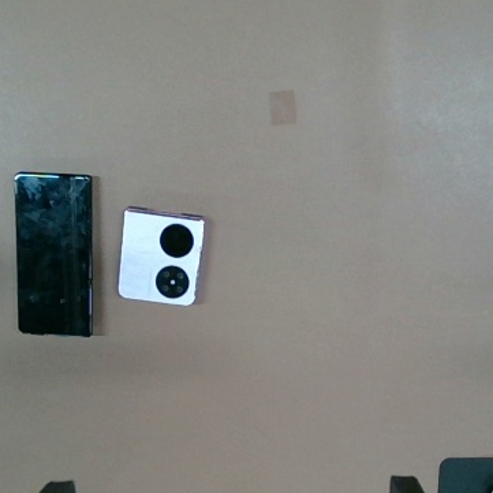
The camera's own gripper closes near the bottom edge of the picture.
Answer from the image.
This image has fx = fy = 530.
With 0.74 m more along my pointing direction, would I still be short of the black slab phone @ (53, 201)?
no
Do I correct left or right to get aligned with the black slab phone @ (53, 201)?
The answer is left.
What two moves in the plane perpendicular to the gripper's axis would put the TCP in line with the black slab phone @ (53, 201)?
Shift 0.192 m left and 0.114 m up.
